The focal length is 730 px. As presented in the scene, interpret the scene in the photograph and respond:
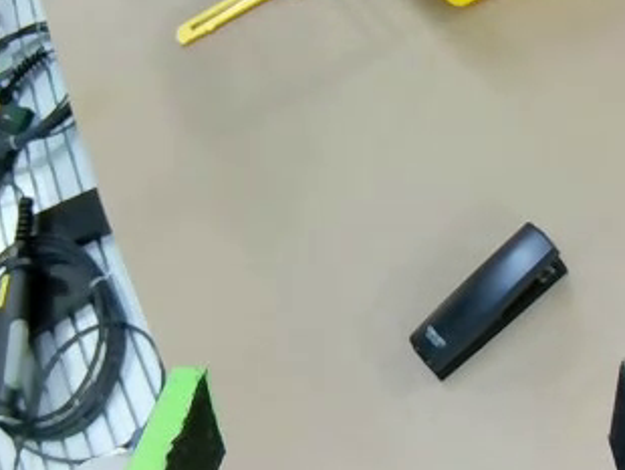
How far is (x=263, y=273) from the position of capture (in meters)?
0.568

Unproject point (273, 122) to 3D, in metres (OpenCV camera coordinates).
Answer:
(-0.035, -0.096, 0.625)

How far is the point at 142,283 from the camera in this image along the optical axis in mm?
597

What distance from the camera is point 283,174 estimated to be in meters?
0.599

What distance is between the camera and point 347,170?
1.916 feet

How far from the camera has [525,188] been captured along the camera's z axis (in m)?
0.532

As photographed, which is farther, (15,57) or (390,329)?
(15,57)

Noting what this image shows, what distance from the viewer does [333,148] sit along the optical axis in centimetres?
59.7

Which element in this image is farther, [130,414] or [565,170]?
[130,414]

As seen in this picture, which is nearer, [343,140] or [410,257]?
[410,257]

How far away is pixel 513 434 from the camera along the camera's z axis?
462mm

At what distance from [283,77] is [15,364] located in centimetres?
40.5

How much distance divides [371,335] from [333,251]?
2.95 inches

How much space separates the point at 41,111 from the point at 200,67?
36.1 centimetres

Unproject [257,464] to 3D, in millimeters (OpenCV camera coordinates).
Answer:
(-42, 164, 506)

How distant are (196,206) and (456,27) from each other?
273 mm

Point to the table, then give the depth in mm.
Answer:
[305,176], 593 mm

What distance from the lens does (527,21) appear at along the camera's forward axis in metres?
0.593
